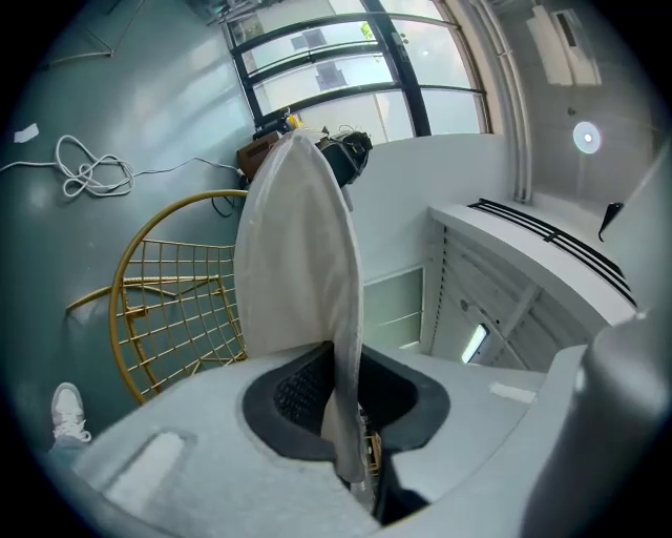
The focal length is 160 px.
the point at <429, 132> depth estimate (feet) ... 6.6
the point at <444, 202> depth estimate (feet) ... 7.8
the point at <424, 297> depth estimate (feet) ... 11.6
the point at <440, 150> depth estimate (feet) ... 6.4
